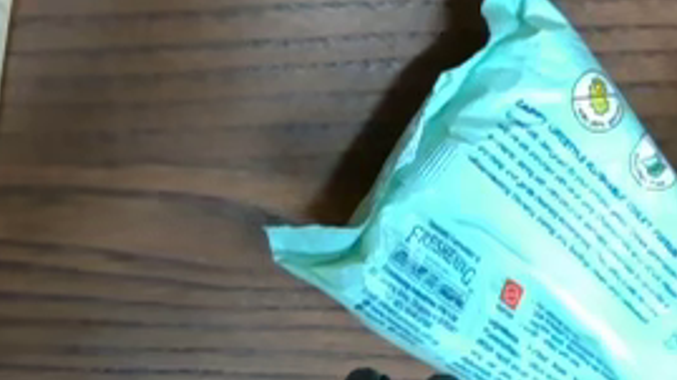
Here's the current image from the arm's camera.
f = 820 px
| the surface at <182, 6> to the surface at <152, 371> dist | 8 centimeters |
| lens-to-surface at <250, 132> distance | 18 centimeters |
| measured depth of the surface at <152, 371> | 19 centimeters |
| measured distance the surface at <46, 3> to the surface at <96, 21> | 1 centimeter |
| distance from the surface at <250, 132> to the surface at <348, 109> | 2 centimeters |
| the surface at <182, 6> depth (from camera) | 18 centimeters |
